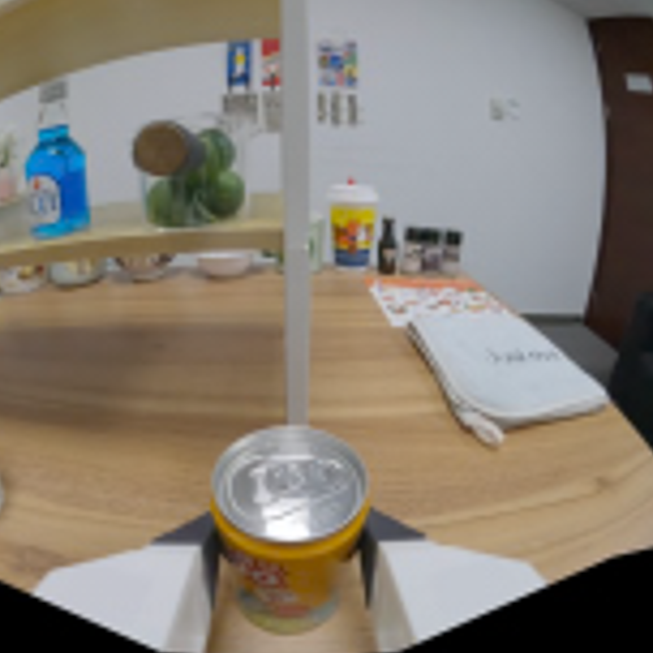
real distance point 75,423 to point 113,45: 33.2 cm
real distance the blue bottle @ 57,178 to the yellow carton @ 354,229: 49.3 cm
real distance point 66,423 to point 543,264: 267.0 cm
